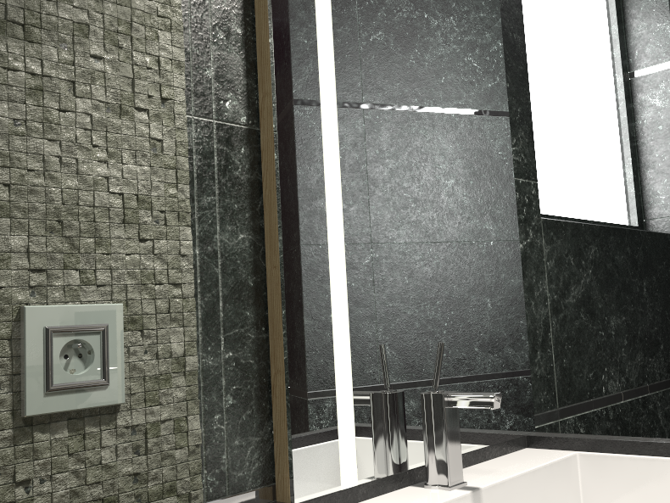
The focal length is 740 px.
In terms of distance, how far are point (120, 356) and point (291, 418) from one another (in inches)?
10.8

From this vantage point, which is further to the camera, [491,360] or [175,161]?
[491,360]

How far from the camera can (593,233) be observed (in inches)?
77.6

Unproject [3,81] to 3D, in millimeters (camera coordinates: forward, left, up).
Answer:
(946, 397, 207)

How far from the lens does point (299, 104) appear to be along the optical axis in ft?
3.98

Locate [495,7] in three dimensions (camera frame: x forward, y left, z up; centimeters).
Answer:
(167, -37, 56)

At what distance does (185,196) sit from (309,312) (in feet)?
0.85

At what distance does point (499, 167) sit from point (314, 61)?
549 millimetres

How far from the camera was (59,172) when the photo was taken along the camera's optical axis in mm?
982

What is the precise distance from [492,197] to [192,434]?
82 centimetres

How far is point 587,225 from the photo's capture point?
1.95m

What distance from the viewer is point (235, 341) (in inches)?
44.7

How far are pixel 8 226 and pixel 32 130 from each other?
125mm

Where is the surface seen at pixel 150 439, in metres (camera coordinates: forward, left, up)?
(1.02, 0.24, -0.25)

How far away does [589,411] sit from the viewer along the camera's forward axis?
1849mm

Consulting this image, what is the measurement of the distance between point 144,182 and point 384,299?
0.46 meters

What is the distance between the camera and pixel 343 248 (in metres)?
1.25

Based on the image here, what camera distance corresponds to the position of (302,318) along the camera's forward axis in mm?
1167

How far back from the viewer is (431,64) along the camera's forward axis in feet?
4.83

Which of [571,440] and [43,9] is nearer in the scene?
[43,9]

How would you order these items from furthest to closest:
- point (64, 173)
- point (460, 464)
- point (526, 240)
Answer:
1. point (526, 240)
2. point (460, 464)
3. point (64, 173)

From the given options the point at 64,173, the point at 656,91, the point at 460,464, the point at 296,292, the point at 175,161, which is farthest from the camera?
the point at 656,91

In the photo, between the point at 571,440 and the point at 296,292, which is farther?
the point at 571,440
